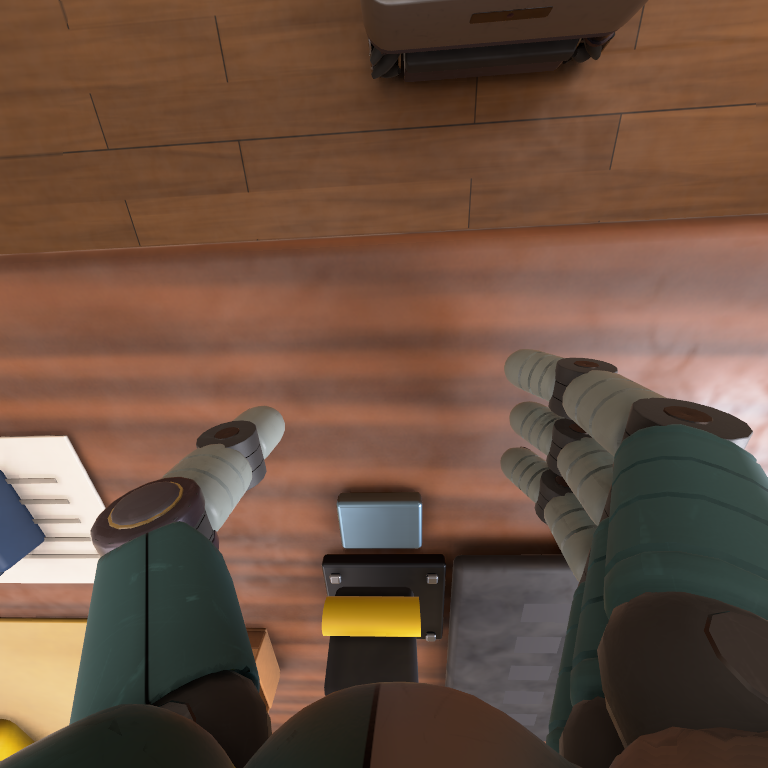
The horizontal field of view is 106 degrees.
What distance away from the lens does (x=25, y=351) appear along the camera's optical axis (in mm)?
236

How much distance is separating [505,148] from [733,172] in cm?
61.6

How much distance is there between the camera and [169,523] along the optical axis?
0.347ft

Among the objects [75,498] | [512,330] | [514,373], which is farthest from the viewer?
[75,498]

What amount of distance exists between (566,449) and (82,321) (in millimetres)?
347

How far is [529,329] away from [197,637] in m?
0.236

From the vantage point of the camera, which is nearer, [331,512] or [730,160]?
[331,512]

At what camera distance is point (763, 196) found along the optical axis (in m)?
0.795

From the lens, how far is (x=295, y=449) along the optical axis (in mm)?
264

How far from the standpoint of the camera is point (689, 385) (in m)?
0.228

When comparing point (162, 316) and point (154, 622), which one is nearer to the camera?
point (154, 622)

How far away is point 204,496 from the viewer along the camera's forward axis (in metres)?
0.127

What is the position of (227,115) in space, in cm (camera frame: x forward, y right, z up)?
(76.5, -41.3, 70.9)

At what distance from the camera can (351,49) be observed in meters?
0.709

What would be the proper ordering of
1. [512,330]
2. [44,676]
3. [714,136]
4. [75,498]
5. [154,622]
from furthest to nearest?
[714,136]
[44,676]
[75,498]
[512,330]
[154,622]

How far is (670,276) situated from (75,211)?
1.371 metres

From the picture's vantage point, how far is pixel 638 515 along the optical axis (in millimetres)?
64

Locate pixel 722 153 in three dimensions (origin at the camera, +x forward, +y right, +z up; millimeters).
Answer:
(762, 891, 606)

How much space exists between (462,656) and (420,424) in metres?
0.294

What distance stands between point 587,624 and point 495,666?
373mm

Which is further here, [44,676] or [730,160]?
[730,160]

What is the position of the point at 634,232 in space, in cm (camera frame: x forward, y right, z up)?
(19.1, 16.6, 10.0)

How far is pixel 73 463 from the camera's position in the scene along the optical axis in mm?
272
